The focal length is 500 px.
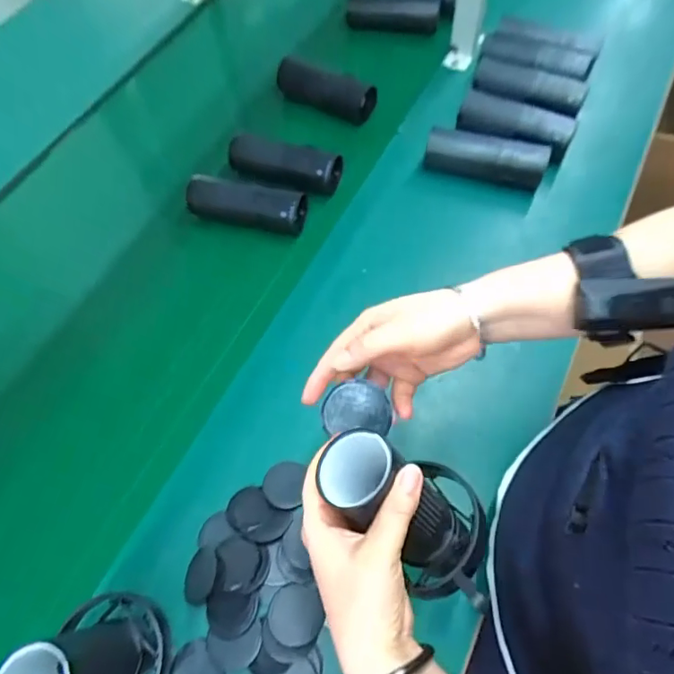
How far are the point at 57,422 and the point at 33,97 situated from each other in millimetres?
1528

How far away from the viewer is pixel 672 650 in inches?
6.40

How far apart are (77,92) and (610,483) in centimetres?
204.4

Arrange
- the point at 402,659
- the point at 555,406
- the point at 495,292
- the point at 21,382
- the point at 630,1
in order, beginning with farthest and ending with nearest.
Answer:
1. the point at 630,1
2. the point at 21,382
3. the point at 555,406
4. the point at 495,292
5. the point at 402,659

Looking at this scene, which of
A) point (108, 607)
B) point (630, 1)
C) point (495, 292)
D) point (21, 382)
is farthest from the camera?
point (630, 1)

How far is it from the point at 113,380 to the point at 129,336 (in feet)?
0.22

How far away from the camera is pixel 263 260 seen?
729mm

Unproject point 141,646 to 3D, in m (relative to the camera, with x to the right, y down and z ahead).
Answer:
(-0.170, 0.269, 0.438)

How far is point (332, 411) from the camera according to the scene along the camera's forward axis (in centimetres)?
37.5

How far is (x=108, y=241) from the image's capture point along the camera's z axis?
63.70 inches

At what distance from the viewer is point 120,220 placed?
1.65m

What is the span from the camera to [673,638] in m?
0.16

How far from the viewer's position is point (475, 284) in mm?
373

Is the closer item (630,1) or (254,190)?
(254,190)

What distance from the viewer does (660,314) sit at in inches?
12.57

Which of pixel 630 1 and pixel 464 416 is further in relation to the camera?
pixel 630 1

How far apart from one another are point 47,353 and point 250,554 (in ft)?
1.36

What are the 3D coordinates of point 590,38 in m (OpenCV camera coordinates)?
(0.436, -0.513, 0.869)

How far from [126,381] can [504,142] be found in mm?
622

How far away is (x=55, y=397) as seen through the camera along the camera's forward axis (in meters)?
0.68

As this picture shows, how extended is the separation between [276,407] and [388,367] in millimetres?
365

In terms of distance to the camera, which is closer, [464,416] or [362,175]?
[464,416]

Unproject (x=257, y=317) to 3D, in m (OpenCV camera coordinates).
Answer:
(-0.117, -0.028, 0.744)
